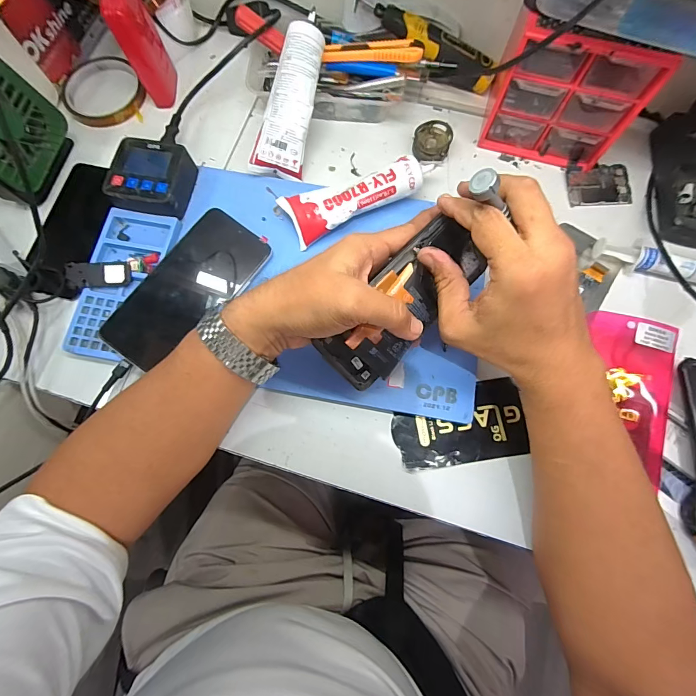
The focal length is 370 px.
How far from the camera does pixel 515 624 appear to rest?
0.454m

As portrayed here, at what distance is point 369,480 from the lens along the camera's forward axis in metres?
0.323

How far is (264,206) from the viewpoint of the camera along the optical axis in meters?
0.381

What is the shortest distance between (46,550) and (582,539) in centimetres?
35.3

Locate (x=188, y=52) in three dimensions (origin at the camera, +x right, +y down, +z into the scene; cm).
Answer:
(-19.0, -35.3, 44.3)

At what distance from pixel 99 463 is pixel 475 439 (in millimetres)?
296

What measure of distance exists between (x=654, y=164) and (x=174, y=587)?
0.716 meters

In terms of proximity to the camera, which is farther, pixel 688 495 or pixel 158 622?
pixel 158 622

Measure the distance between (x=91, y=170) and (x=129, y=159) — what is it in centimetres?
9.8

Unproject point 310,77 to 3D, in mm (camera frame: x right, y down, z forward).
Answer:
(-37, -264, 363)

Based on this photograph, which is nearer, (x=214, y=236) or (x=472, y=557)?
(x=214, y=236)

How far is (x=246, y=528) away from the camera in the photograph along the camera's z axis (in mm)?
476

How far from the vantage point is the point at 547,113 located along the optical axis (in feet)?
1.210

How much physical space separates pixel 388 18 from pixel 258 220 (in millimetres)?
249

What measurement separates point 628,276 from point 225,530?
0.550 metres

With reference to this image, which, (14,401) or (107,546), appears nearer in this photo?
(107,546)

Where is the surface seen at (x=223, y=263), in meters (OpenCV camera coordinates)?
(-0.118, -0.080, 0.353)

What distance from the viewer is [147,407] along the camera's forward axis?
0.860ft

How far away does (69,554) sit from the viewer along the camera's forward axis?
242 millimetres

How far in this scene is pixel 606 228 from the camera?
0.393 metres

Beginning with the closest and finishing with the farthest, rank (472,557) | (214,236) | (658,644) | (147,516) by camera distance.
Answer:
1. (658,644)
2. (147,516)
3. (214,236)
4. (472,557)

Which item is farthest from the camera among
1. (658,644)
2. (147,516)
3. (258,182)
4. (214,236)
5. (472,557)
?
(472,557)

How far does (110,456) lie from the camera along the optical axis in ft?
0.852
